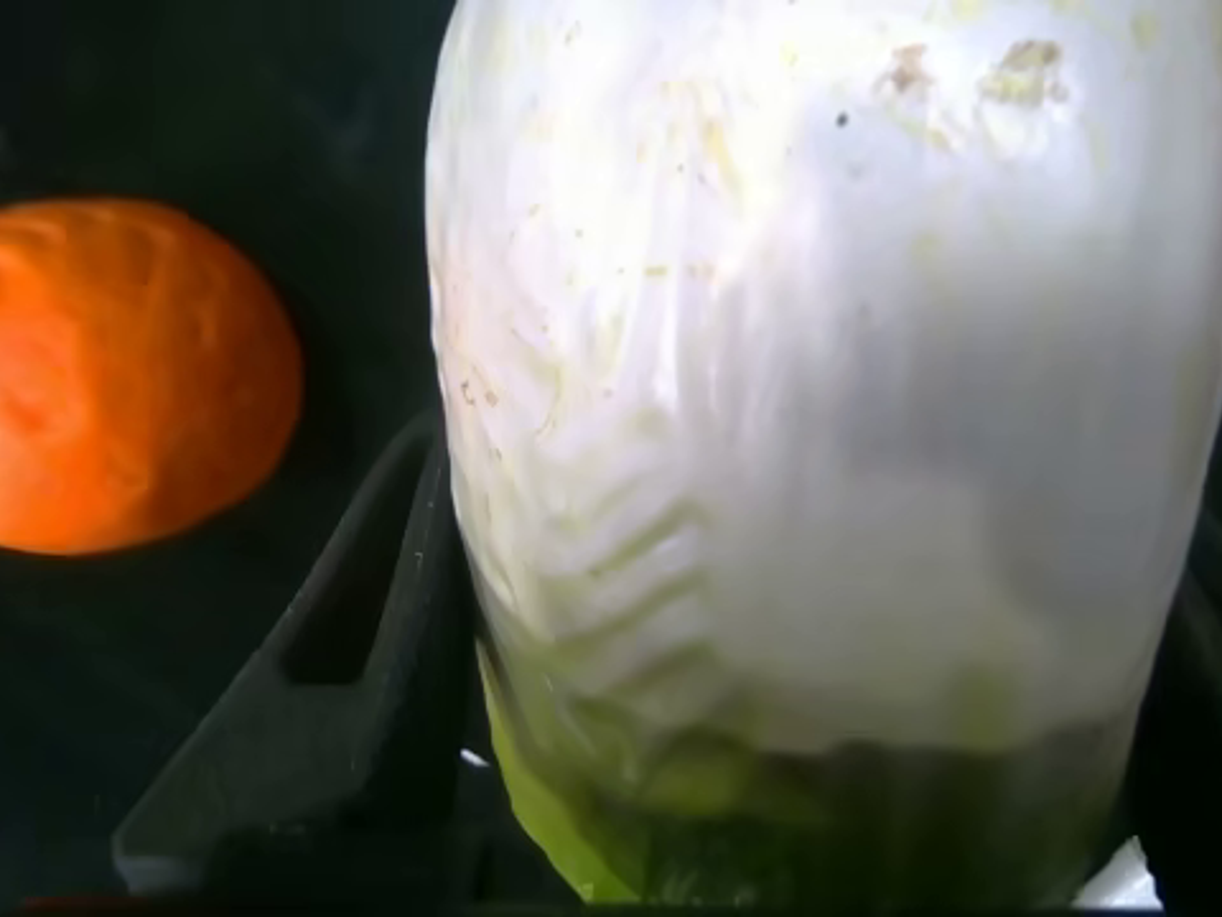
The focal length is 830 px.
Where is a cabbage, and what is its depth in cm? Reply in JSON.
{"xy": [846, 434], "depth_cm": 6.5}
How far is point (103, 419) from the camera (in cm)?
14.7
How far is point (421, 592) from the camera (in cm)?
8.9
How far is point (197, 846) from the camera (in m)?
0.065
